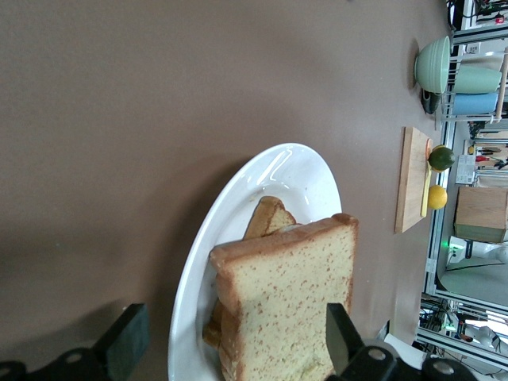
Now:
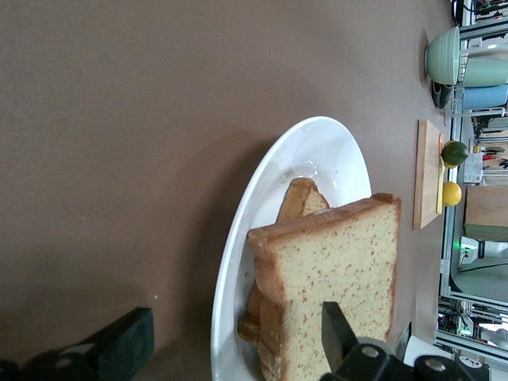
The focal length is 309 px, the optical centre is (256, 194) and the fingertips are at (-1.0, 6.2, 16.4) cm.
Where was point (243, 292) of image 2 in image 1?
[209, 300]
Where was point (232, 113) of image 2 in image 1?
[206, 140]
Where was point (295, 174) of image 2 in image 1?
[265, 192]
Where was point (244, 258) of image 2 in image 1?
[207, 272]
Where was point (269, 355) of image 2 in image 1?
[227, 359]
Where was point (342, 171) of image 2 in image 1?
[312, 188]
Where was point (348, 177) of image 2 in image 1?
[318, 193]
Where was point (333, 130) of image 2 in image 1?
[301, 153]
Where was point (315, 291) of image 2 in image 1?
[270, 304]
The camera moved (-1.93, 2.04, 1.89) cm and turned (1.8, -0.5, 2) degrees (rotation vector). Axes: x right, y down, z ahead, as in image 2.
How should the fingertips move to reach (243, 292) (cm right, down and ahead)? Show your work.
Match in image 1: (209, 300)
Lens distortion: small
Corrected for the turn = (209, 300) rotated by (-1.8, 0.5, -2) degrees = (215, 312)
Parallax in x = 215 − 243 = -28 px
Pixels from centre = 215 − 256 = -41 px
Depth = (focal length × move right − pixels from centre × move ahead) ÷ parallax = (309 × (-1.93) − (-41) × 1.89) ÷ (-28) = (-596.37 − (-77.49)) ÷ (-28) = -518.88 ÷ (-28) = 18.5 cm
Right of the camera = (x − centre x) × depth ÷ focal length = (243 − 256) × 18.5 ÷ 309 = -0.8 cm
Down from the camera = (y − centre y) × depth ÷ focal length = (292 − 194) × 18.5 ÷ 309 = 5.9 cm
From the fingertips = (right, down, depth) − fingertips = (-0.8, 5.9, 18.5) − (-1.0, 6.2, 16.4) = (0.2, -0.3, 2.1) cm
Between the fingers? no
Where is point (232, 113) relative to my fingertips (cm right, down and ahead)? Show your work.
Match in image 1: (206, 140)
Lens distortion: small
Corrected for the turn = (206, 140) rotated by (-1.8, 0.5, -2) degrees = (207, 152)
Parallax in y = 152 − 113 = 39 px
Pixels from centre = 152 − 194 = -42 px
Depth = (focal length × move down − pixels from centre × move ahead) ÷ parallax = (309 × 2.04 − (-42) × 1.89) ÷ 39 = (630.36 − (-79.38)) ÷ 39 = 709.74 ÷ 39 = 18.2 cm
Right of the camera = (x − centre x) × depth ÷ focal length = (232 − 256) × 18.2 ÷ 309 = -1.4 cm
Down from the camera = (y − centre y) × depth ÷ focal length = (113 − 194) × 18.2 ÷ 309 = -4.8 cm
From the fingertips = (right, down, depth) − fingertips = (-1.4, -4.8, 18.2) − (-1.0, 6.2, 16.4) = (-0.4, -11.0, 1.8) cm
Between the fingers? no
